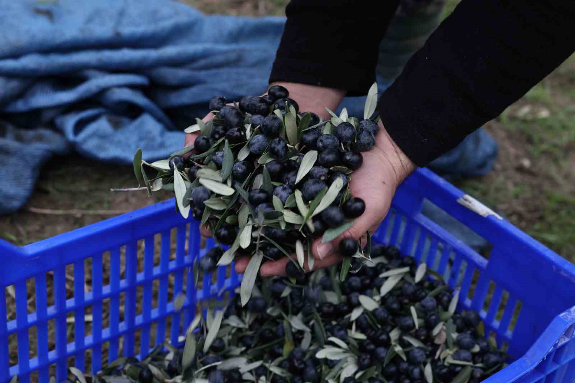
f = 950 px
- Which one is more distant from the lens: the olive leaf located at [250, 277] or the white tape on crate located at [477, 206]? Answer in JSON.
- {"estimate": "white tape on crate"}
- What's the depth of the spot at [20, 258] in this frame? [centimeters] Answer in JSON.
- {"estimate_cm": 89.4}
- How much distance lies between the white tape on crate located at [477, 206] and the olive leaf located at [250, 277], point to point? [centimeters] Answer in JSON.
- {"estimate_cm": 28.8}
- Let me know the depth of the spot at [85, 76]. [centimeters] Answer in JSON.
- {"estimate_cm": 134.2}
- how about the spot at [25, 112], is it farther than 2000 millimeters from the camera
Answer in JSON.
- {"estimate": false}
